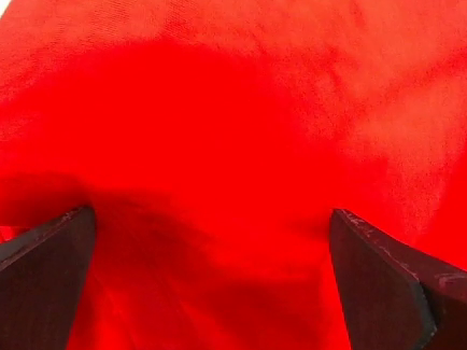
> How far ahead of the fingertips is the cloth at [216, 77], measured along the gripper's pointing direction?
29 mm.
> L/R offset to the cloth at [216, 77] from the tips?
3 mm right.
